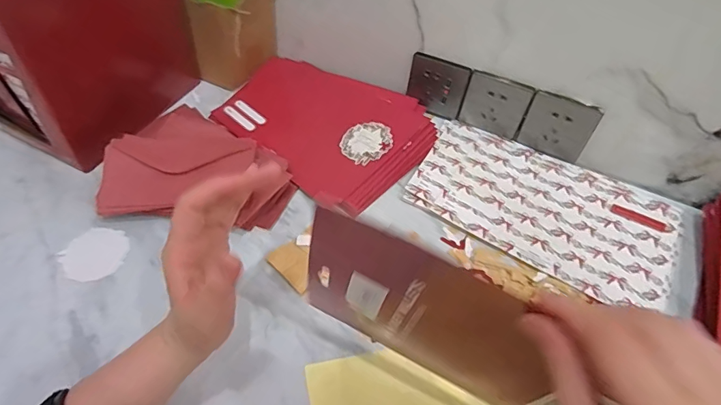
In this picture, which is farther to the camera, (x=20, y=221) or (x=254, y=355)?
(x=20, y=221)

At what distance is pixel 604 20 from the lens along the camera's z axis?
1.678 feet

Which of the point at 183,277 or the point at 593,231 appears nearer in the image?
the point at 183,277

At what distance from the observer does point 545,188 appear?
0.60 meters

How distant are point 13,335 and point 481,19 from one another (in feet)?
2.05

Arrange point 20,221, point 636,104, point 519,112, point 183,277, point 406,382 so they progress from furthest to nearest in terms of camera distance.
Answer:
1. point 519,112
2. point 636,104
3. point 20,221
4. point 406,382
5. point 183,277

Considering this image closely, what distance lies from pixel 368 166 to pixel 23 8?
0.41 m

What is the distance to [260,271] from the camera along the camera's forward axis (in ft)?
1.64

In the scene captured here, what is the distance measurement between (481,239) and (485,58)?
0.24m

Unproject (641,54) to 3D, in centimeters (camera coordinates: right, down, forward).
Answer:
(31.6, -16.8, 51.9)

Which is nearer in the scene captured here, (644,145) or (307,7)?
(644,145)

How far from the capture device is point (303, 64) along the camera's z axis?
0.74 m

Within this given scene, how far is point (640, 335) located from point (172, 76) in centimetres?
67.6

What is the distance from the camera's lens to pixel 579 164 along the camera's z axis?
2.072 feet

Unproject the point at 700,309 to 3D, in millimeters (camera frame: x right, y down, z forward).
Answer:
(356, 112, 504)

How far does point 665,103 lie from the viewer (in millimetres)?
541

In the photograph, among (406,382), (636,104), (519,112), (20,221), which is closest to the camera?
(406,382)

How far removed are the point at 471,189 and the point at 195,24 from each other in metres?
0.44

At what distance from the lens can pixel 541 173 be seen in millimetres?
619

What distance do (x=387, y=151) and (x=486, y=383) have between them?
0.956 ft

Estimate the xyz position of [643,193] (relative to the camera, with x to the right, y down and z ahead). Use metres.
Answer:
(0.363, -0.013, 0.603)

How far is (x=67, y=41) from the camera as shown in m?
0.50

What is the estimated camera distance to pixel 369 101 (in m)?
0.67
